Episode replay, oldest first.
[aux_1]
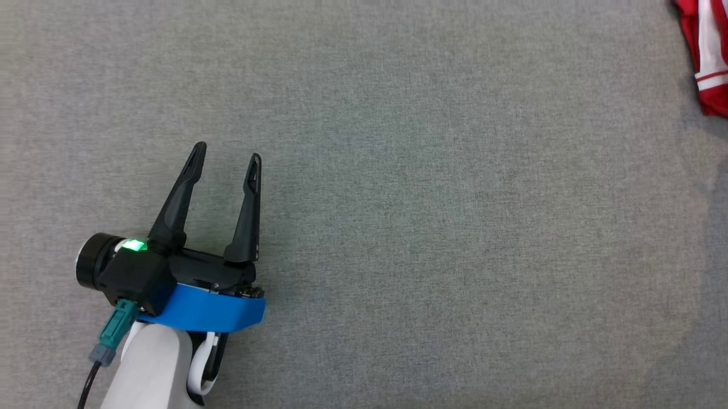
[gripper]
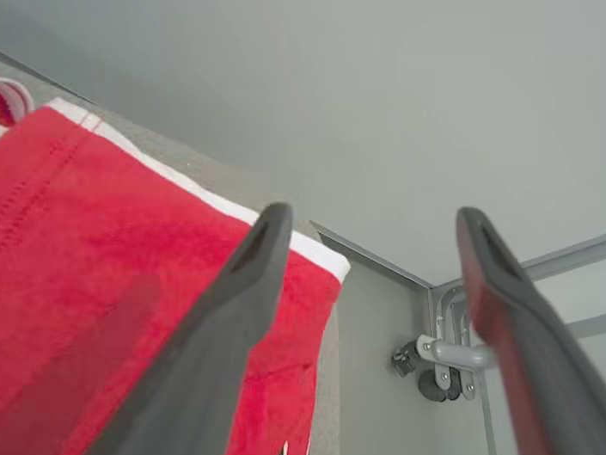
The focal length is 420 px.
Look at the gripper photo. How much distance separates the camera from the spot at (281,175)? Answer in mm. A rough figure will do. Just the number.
656
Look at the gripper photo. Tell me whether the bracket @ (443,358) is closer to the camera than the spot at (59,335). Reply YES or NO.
NO
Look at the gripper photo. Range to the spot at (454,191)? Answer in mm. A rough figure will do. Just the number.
625
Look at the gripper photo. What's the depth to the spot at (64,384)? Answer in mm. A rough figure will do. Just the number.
162
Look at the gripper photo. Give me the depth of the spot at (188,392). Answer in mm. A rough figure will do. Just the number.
67
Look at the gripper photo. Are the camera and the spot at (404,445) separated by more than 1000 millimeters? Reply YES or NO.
NO
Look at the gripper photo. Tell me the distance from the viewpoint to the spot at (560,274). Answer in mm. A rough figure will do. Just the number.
756
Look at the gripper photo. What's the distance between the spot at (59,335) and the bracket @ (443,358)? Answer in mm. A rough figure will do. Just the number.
668
